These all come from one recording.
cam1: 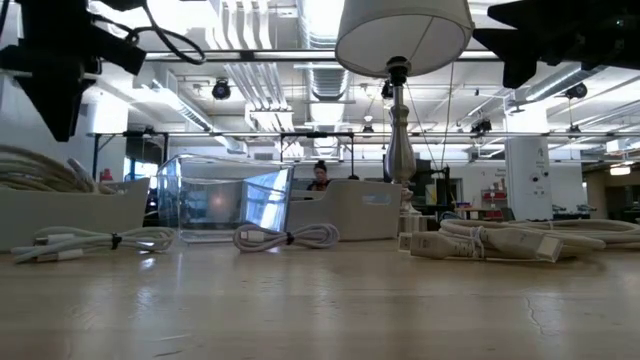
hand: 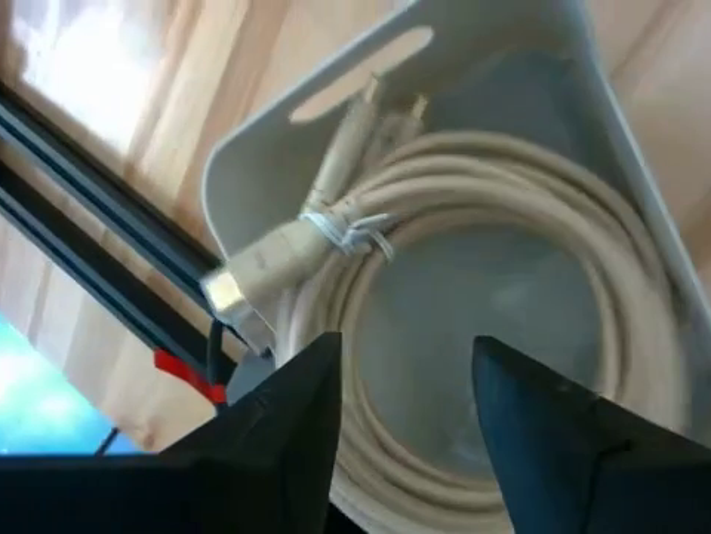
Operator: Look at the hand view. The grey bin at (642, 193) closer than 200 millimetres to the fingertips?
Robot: yes
